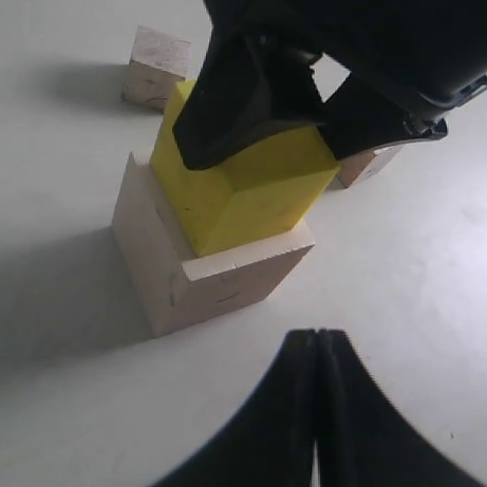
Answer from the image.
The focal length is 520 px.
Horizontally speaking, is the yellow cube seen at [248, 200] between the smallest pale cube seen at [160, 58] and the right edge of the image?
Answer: Yes
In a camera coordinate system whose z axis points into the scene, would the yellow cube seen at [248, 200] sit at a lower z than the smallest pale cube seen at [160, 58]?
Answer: Yes
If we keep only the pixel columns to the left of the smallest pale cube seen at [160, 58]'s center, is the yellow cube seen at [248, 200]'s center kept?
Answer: No
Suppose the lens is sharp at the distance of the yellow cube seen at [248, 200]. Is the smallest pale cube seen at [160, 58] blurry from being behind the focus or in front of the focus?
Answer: Behind the focus
